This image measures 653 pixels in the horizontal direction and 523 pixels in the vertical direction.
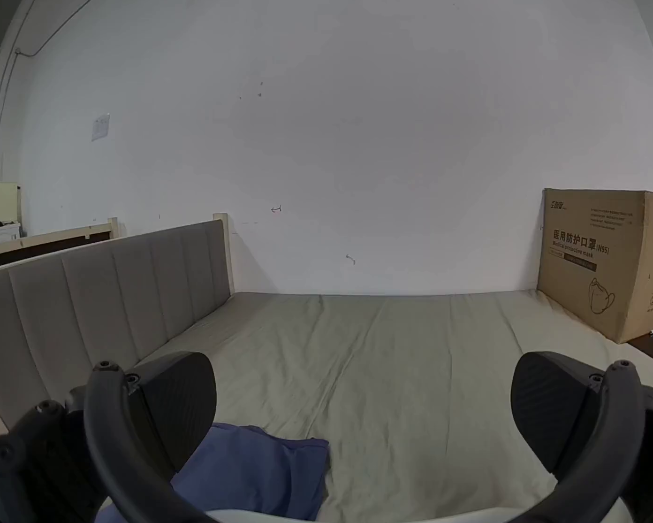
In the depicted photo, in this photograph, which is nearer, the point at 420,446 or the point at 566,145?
the point at 420,446

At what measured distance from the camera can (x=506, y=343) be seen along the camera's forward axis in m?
0.661

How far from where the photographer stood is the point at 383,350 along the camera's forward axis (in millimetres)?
735

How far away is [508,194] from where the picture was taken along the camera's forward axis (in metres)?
0.968

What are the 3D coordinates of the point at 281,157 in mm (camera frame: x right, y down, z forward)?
(-208, -454, 1115)

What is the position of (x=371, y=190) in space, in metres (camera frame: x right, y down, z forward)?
(0.188, -0.296, 1.081)

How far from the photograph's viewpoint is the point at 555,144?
0.844 m

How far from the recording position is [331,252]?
1.176 meters

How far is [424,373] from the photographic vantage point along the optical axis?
0.612 metres

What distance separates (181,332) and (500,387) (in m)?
0.986

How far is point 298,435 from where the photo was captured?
1.483 feet

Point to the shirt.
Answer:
(253, 473)

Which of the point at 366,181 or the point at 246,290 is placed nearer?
the point at 366,181

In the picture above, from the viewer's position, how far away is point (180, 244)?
2.892ft

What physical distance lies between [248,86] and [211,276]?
88.8cm

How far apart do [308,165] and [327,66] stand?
1.542 feet

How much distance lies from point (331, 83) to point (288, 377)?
1.131 meters

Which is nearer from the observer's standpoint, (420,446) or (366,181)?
(420,446)
